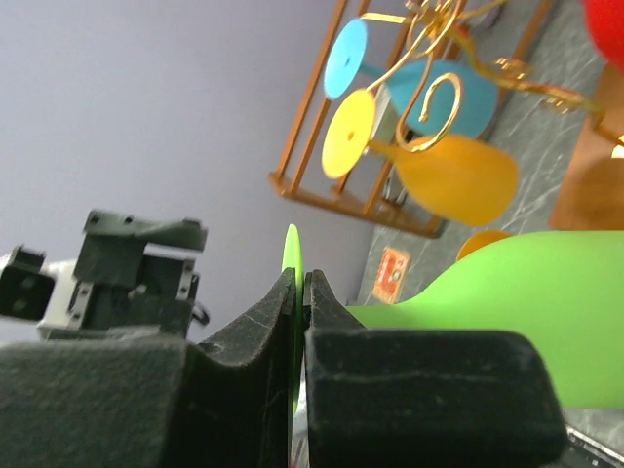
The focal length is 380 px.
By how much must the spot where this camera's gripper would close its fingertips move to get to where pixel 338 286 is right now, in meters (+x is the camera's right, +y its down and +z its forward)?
(0.048, 0.111, 0.743)

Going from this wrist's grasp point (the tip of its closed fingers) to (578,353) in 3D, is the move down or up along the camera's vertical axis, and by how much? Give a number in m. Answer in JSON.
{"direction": "down", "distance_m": 0.028}

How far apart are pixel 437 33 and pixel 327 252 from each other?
618 mm

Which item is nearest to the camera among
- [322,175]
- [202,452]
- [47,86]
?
[202,452]

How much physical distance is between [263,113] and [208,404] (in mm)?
797

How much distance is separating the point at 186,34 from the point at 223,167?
0.253 m

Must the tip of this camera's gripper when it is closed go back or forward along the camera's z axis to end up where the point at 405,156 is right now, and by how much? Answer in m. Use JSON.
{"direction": "forward", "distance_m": 0.190}

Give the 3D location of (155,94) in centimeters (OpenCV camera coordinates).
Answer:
(-30.3, -25.4, 70.5)

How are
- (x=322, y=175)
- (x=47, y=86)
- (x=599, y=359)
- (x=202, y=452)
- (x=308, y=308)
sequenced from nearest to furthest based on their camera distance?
1. (x=202, y=452)
2. (x=308, y=308)
3. (x=599, y=359)
4. (x=47, y=86)
5. (x=322, y=175)

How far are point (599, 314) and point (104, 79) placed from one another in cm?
78.1

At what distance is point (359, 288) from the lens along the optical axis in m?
0.909

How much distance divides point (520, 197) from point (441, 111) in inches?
9.65

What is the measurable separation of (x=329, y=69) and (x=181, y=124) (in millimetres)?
433

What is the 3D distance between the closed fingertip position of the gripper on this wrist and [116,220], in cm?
24.2

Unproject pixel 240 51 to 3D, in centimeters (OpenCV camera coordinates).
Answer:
(-15.6, -35.5, 75.1)

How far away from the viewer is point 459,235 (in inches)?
25.35

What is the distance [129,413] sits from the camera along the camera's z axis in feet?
0.099

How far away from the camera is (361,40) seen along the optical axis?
13.54 inches

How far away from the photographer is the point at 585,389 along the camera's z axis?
0.470 feet

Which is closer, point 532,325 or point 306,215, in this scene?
point 532,325

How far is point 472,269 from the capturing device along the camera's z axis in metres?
0.162

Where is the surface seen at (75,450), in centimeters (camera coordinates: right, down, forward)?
(-1.8, 1.7, 2.9)

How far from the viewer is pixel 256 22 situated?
75.6 cm

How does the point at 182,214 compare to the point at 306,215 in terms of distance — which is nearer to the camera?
the point at 182,214

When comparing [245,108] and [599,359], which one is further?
[245,108]

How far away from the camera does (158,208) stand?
73.5cm

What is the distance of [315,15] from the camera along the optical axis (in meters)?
0.800
